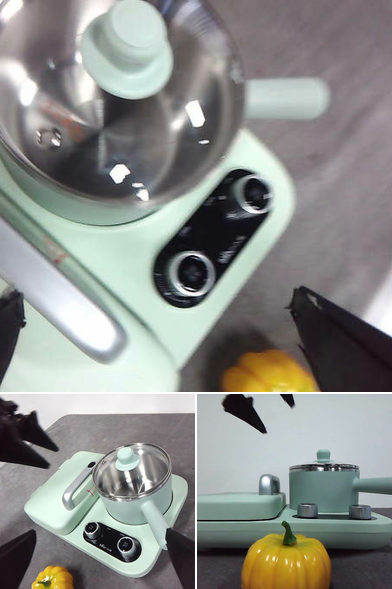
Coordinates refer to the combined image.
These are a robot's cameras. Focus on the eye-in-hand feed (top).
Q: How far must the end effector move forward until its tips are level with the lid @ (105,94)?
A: about 115 mm
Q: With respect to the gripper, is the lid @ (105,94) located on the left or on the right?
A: left
